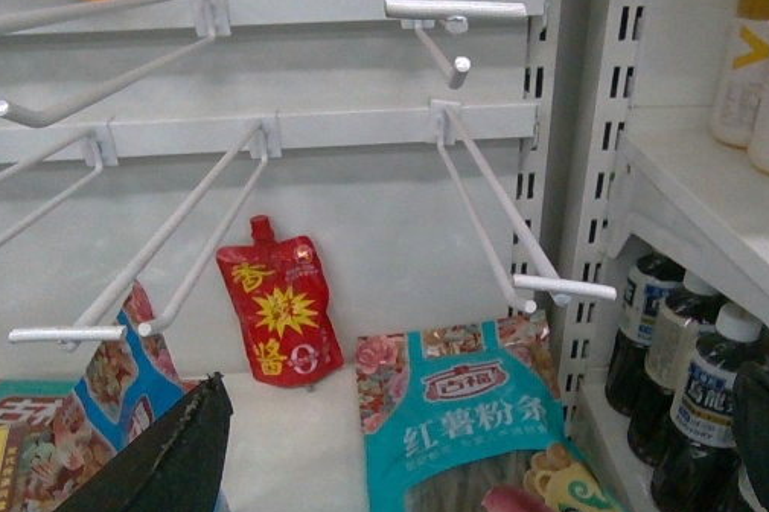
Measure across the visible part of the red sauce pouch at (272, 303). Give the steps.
Physical size: about 9.0 cm
Opposite edges: (237, 314), (327, 286)
Size in the image = sqrt((327 - 237)^2 + (314 - 286)^2) = 94 px
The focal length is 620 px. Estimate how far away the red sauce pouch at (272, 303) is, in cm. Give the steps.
Distance from the camera = focal length * physical size / size in the image = 620 * 9.0 / 94 = 59.4 cm
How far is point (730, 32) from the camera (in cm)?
49.5
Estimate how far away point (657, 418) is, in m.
0.566
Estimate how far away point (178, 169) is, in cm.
51.8
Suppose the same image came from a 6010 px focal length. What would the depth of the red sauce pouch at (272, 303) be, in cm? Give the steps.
Distance from the camera = focal length * physical size / size in the image = 6010 * 9.0 / 94 = 575.4 cm
